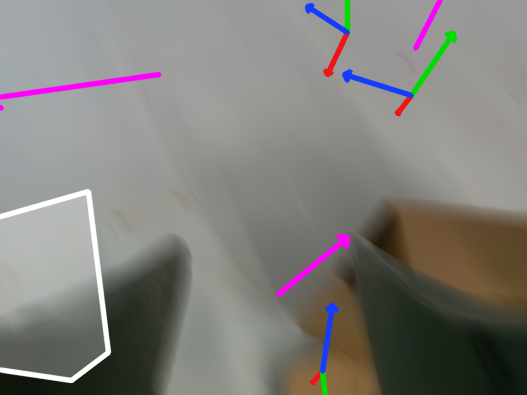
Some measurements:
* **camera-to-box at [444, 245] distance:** 17.1 cm
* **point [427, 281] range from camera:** 9.7 cm
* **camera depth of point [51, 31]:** 33.6 cm
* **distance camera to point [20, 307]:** 21.4 cm
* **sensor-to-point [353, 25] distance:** 43.6 cm
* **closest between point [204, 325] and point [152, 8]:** point [204, 325]
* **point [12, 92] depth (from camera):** 29.3 cm
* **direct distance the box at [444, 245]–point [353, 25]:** 36.1 cm
